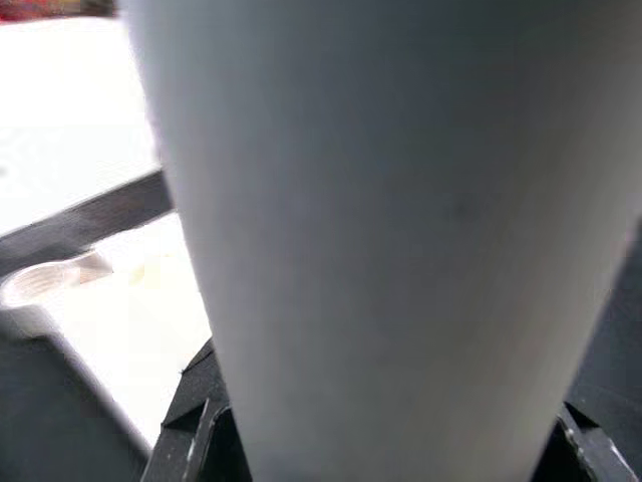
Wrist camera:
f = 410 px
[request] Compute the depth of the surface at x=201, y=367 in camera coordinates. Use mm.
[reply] 76 mm, roughly.
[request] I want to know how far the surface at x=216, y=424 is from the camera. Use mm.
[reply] 64 mm or so.
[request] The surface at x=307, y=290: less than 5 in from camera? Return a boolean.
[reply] true
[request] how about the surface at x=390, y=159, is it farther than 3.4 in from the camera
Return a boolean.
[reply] false
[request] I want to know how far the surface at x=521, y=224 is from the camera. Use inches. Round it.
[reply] Depth: 2 in.
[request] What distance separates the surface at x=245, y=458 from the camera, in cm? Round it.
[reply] 7 cm, roughly.
